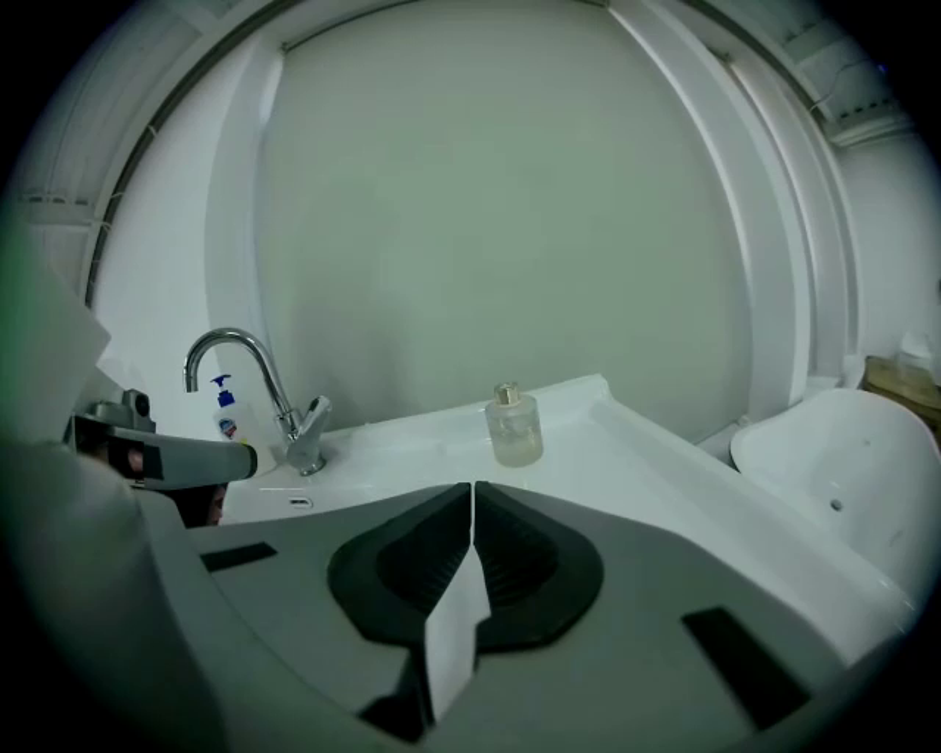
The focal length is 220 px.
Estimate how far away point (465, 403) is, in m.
0.49
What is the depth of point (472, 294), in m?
0.45
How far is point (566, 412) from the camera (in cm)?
33.2
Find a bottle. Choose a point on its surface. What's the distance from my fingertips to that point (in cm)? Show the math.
Where the fingertips would meet: at (458, 478), depth ≈ 10.7 cm
Bottle: at (513, 428), depth ≈ 25.7 cm
Ahead = object depth - fingertip depth = 25.7 - 10.7 = 15.0 cm
Right of the fingertips ≈ 5.6 cm
Down from the fingertips ≈ 1.2 cm
Total distance = √(ahead² + right² + down²) = √(15.0² + 5.6² + 1.2²) = 16.1 cm
